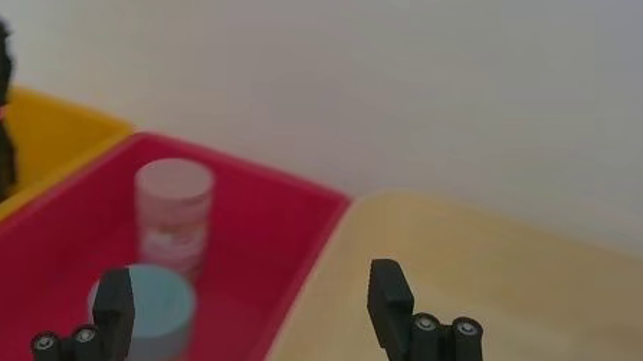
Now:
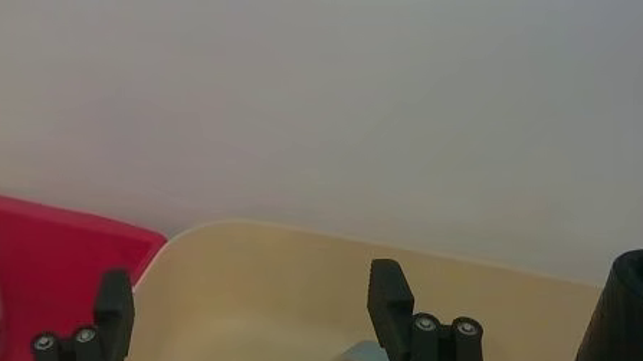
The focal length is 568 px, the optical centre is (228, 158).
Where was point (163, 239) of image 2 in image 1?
[348, 200]
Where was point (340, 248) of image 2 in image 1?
[506, 228]
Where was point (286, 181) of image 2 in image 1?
[448, 168]
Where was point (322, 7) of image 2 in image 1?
[515, 13]
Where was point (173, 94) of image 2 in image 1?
[356, 77]
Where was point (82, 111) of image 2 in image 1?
[268, 84]
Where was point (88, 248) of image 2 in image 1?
[277, 199]
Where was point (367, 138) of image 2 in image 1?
[535, 137]
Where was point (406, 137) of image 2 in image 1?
[574, 139]
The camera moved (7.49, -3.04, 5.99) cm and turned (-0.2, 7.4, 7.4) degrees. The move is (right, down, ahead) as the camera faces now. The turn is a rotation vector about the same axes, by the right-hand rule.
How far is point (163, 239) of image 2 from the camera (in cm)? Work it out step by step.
Same point in image 1: (348, 200)
Lens distortion: small
Without the rotation = (348, 200) rotated by (0.2, -7.4, -7.4) degrees = (277, 186)
Parallax in x = 277 − 163 = 114 px
Pixels from centre = 277 − 228 = 49 px
Depth = (focal length × move right − pixels from centre × move ahead) ÷ parallax = (568 × 7.49 − 49 × 5.99) ÷ 114 = (4254.32 − 293.51) ÷ 114 = 3960.81 ÷ 114 = 34.7 cm
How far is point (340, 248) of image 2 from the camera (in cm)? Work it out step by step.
Same point in image 1: (506, 228)
Lens distortion: small
Without the rotation = (506, 228) rotated by (0.2, -7.4, -7.4) degrees = (426, 192)
Parallax in x = 426 − 340 = 86 px
Pixels from centre = 426 − 228 = 198 px
Depth = (focal length × move right − pixels from centre × move ahead) ÷ parallax = (568 × 7.49 − 198 × 5.99) ÷ 86 = (4254.32 − 1186.02) ÷ 86 = 3068.3 ÷ 86 = 35.7 cm
